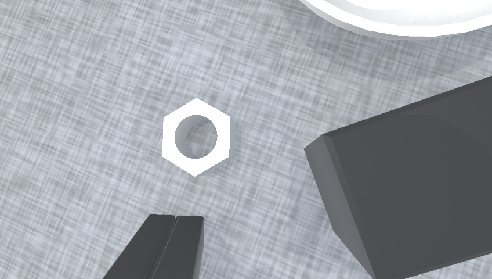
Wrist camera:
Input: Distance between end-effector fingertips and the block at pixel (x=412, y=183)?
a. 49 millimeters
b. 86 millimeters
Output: b
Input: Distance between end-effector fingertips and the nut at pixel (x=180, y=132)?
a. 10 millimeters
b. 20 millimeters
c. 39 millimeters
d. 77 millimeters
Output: c
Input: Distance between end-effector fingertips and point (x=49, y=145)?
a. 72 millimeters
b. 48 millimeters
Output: a
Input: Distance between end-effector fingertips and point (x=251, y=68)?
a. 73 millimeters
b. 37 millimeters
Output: a
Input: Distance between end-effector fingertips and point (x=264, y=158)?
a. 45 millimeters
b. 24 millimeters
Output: a
